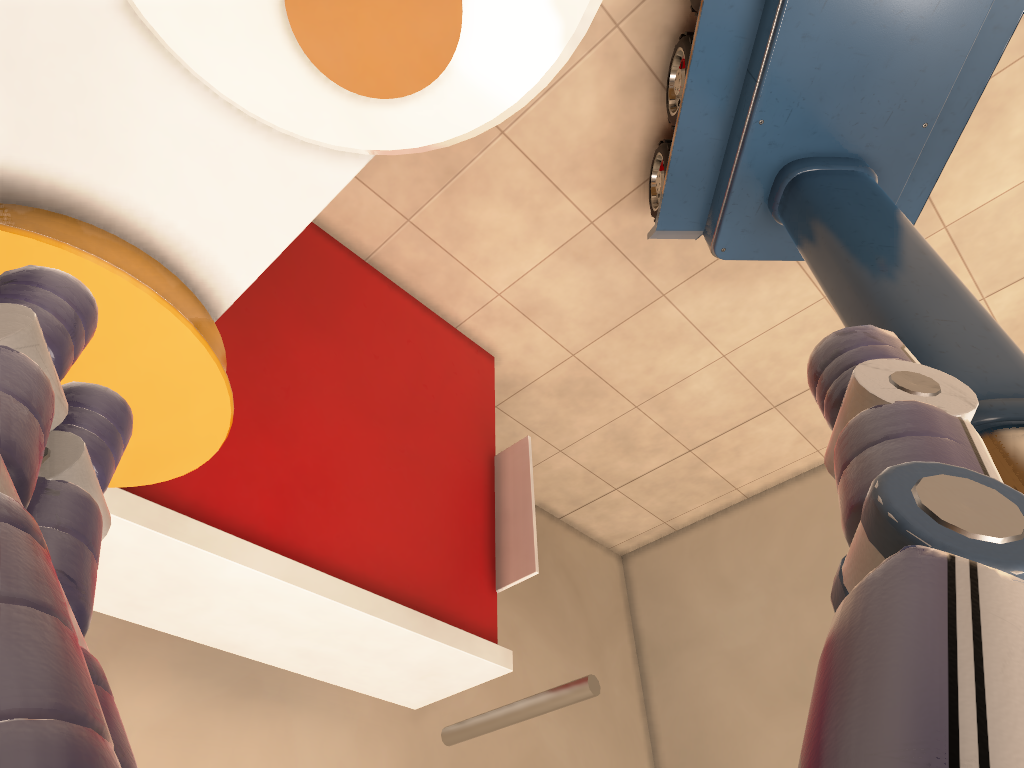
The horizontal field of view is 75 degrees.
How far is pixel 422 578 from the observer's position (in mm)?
1219

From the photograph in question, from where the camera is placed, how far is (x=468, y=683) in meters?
1.281

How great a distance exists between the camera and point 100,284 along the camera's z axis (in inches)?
18.65

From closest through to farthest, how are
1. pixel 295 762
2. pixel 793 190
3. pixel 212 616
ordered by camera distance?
1. pixel 212 616
2. pixel 793 190
3. pixel 295 762

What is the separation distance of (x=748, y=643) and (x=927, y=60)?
170.4cm

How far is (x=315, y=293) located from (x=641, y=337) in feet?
2.856

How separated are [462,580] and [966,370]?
0.908 m

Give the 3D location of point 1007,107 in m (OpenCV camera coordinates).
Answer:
(1.028, -0.573, 1.375)

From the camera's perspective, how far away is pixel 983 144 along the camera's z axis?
143.2 centimetres

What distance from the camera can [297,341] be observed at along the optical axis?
1288mm

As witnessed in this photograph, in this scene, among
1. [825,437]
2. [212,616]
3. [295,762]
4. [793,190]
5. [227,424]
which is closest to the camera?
[227,424]

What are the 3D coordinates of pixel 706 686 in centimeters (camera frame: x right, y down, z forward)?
(62.4, 97.0, 212.7)

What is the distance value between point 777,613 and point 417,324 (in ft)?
4.755

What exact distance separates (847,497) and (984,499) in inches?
0.68

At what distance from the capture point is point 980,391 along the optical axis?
75.3 cm

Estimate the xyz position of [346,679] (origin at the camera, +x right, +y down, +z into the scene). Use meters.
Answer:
(-0.312, 0.557, 1.251)

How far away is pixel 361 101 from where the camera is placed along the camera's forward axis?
16.64 inches

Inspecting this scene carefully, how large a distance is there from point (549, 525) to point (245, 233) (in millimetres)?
1983

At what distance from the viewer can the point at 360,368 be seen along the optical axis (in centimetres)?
138.8

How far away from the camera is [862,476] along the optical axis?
9.4 cm

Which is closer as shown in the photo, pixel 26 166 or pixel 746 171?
pixel 26 166

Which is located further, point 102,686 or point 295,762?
point 295,762

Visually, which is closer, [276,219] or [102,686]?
[102,686]
